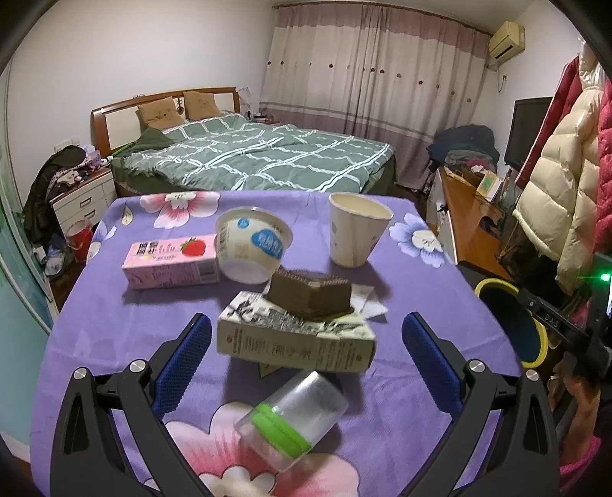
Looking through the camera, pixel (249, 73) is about 253cm away.
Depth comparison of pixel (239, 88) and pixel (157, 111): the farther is pixel (239, 88).
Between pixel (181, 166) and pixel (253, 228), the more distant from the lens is pixel (181, 166).
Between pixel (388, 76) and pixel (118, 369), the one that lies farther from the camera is pixel (388, 76).
